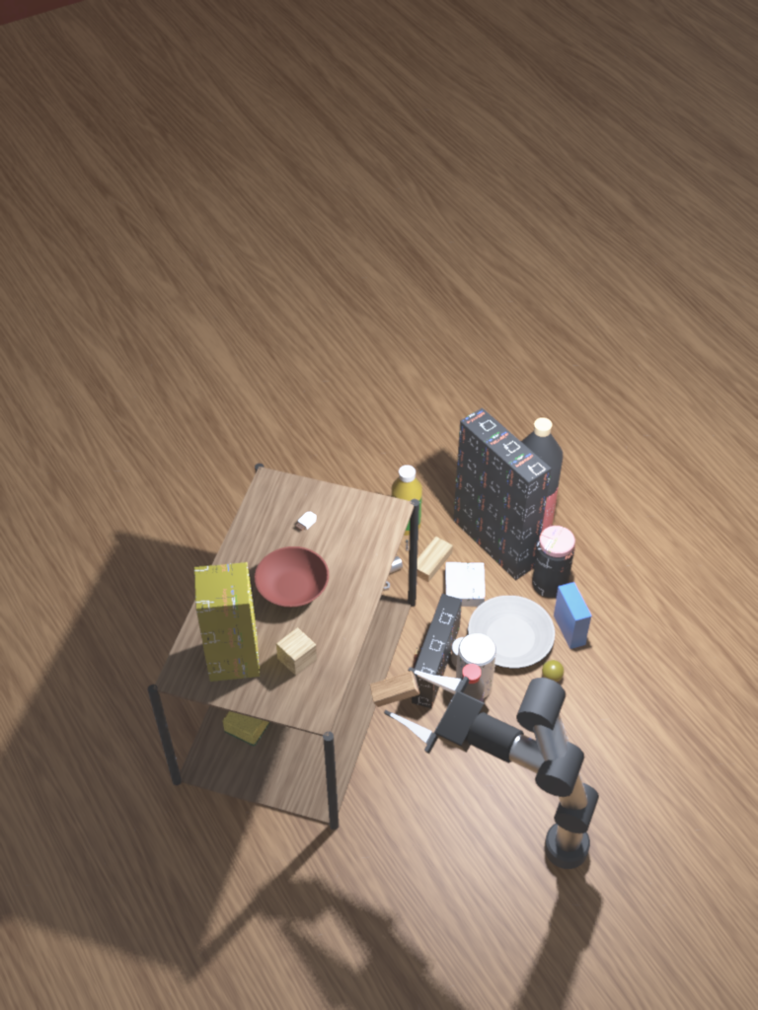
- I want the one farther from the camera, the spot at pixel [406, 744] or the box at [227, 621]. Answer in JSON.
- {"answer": "spot at pixel [406, 744]"}
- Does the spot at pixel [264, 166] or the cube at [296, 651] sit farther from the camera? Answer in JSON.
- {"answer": "spot at pixel [264, 166]"}
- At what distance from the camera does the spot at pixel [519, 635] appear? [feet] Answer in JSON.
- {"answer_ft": 7.8}
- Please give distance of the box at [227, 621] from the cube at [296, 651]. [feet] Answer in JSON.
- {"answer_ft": 0.5}
